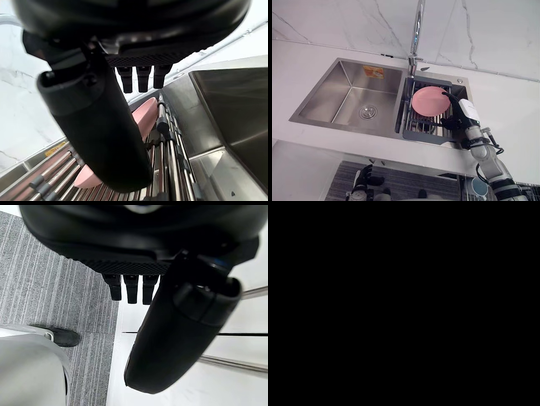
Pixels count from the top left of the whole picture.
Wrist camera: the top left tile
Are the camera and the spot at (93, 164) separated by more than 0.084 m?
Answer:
No
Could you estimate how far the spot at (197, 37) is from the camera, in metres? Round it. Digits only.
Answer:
0.05
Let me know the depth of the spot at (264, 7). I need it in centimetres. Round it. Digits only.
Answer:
33
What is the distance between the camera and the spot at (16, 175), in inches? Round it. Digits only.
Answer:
19
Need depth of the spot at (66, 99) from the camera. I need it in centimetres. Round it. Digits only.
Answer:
5
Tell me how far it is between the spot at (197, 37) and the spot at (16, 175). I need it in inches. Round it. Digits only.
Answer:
28
